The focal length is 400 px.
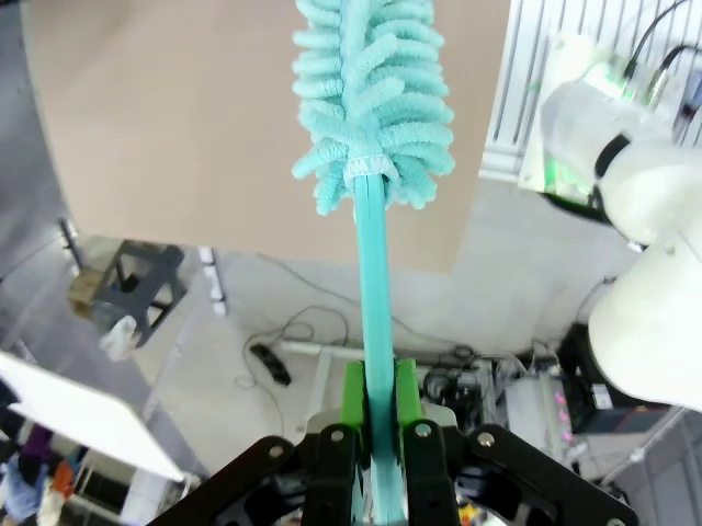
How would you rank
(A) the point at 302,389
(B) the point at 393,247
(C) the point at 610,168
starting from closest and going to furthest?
(C) the point at 610,168
(B) the point at 393,247
(A) the point at 302,389

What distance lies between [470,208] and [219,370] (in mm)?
2220

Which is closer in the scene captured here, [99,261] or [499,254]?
[499,254]

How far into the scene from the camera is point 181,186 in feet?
1.573

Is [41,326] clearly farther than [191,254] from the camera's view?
Yes

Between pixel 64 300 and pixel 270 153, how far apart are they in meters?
2.508

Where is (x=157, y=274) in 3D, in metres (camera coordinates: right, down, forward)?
(-0.869, 0.020, 1.604)

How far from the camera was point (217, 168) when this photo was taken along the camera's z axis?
1.504ft

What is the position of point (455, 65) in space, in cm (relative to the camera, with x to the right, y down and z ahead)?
(9.9, -20.3, 35.2)

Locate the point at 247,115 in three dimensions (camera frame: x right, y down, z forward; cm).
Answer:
(-12.0, -17.2, 41.1)

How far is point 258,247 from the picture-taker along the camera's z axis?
53.0cm

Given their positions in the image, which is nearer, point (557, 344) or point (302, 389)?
point (557, 344)

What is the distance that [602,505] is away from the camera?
6.6 centimetres

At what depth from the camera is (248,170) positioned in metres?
0.456

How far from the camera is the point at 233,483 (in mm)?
87

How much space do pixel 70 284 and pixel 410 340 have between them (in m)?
1.885

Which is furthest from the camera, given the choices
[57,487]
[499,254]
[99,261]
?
[57,487]

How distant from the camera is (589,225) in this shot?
1358 mm

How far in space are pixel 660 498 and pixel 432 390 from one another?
2.899 metres

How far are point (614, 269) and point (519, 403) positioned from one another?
2.595 ft

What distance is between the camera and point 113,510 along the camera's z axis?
445.3 centimetres

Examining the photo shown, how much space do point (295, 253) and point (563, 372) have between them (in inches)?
64.44

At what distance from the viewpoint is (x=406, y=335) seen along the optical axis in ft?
6.118
